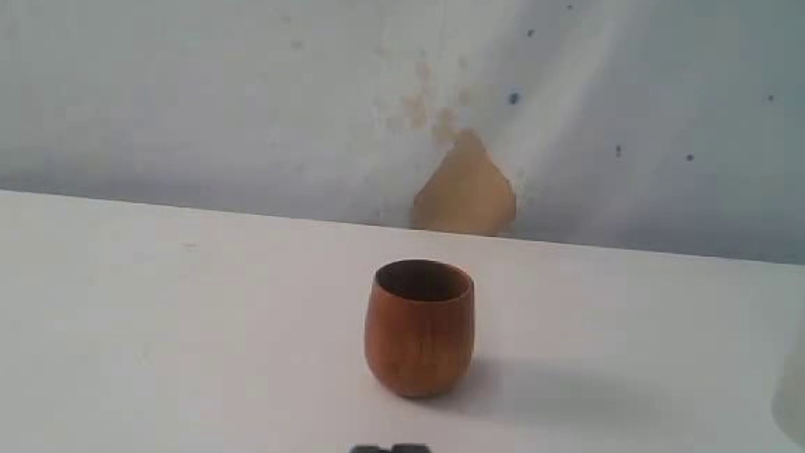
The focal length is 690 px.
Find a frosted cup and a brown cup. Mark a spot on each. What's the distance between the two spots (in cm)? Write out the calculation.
Frosted cup: at (802, 394), depth ≈ 43.7 cm
Brown cup: at (418, 324), depth ≈ 42.2 cm
Gap in the image plane ≈ 24.5 cm
Depth gap = 43.7 - 42.2 = 1.5 cm
Straight-line distance = sqrt(gap in the image plane^2 + depth gap^2) = sqrt(24.5^2 + 1.5^2) = 24.5 cm
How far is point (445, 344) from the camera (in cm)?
43.0
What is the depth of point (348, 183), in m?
0.75
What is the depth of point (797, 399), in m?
0.44
